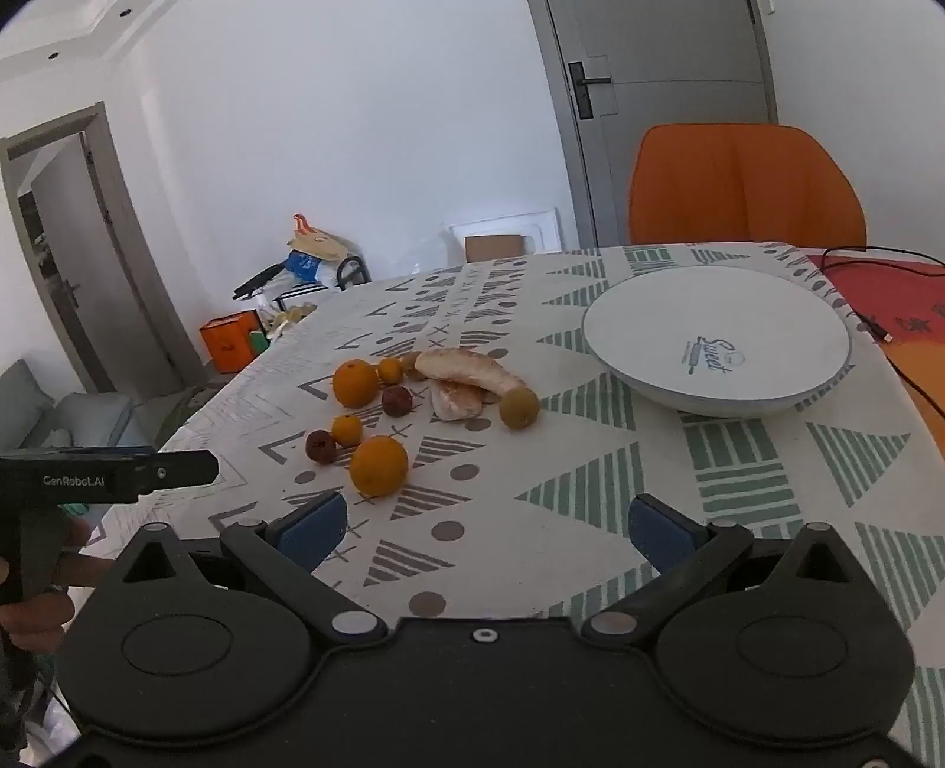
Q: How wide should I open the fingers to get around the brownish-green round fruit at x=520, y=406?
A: 0.03 metres
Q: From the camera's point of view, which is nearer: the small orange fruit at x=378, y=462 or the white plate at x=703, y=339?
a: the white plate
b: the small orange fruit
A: b
